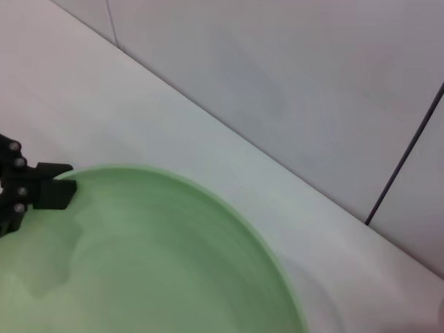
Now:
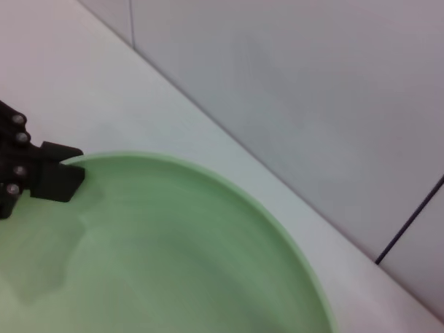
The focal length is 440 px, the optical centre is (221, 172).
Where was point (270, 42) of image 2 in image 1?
[241, 30]
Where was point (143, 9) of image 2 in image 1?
[120, 8]
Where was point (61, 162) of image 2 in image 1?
[55, 178]
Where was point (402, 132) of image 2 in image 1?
[370, 103]
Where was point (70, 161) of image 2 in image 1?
[62, 176]
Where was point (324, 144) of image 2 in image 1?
[304, 120]
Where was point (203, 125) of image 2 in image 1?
[192, 113]
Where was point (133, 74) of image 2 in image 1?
[120, 71]
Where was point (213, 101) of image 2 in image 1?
[198, 89]
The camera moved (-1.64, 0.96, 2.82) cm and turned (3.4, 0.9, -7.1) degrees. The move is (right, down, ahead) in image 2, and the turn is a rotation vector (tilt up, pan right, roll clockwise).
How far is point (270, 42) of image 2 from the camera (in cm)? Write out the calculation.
Match in image 1: (241, 30)
Lens distortion: small
Corrected for the turn = (241, 30) rotated by (-3.4, -0.9, 7.1) degrees = (249, 61)
Disparity in x = 249 - 270 = -21 px
Pixels from centre = 249 - 221 = 28 px
Depth = (focal length * move right - pixels from centre * move ahead) / disparity = (440 * (-1.64) - 28 * 2.82) / (-21) = (-721.6 - 78.96) / (-21) = -800.56 / (-21) = 38.1 cm
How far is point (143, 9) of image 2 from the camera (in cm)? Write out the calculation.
Match in image 1: (120, 8)
Lens distortion: small
Corrected for the turn = (120, 8) rotated by (-3.4, -0.9, 7.1) degrees = (134, 25)
Disparity in y = 25 - 9 = 16 px
Pixels from centre = 25 - 172 = -147 px
Depth = (focal length * move down - pixels from centre * move ahead) / disparity = (440 * 0.96 - (-147) * 2.82) / 16 = (422.4 - (-414.54)) / 16 = 836.94 / 16 = 52.3 cm
